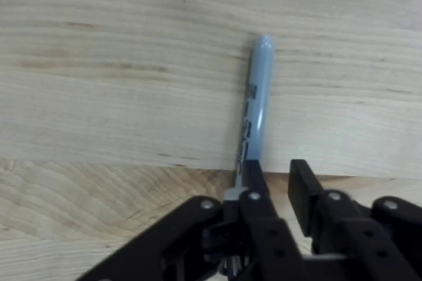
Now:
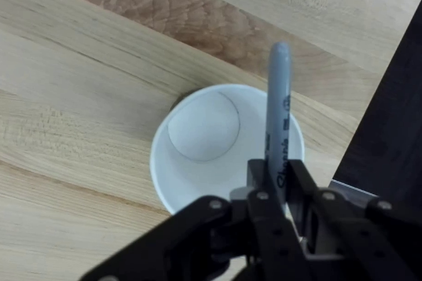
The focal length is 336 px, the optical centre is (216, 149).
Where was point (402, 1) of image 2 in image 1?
out of view
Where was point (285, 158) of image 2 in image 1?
moved
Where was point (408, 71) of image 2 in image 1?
out of view
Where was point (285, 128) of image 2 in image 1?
moved
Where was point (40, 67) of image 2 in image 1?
out of view
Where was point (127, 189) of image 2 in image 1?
out of view
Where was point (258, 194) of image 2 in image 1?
on the gripper
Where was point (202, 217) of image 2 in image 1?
on the gripper
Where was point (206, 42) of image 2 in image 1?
out of view
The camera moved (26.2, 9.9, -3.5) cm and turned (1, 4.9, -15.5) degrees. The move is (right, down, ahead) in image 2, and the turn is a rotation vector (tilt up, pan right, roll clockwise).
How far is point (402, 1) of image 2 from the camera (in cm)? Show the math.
Match in image 1: out of view, so can't triangulate
Estimated depth ≈ 29.7 cm
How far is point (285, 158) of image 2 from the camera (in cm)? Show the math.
Match in image 1: it moved, so can't triangulate
Estimated depth ≈ 15.8 cm
